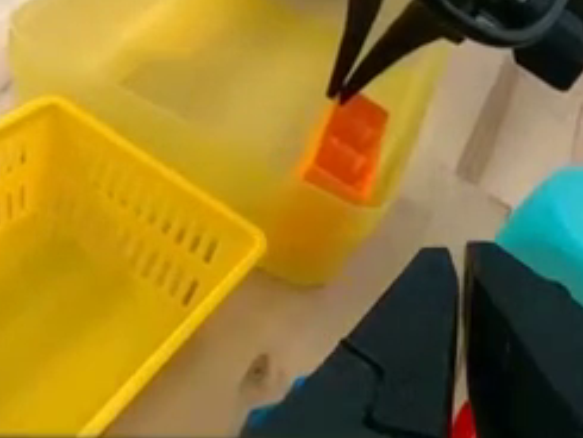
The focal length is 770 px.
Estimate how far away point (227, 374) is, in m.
0.323
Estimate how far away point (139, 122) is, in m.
0.332
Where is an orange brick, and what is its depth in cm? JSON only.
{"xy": [343, 151], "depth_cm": 37.3}
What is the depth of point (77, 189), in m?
0.331
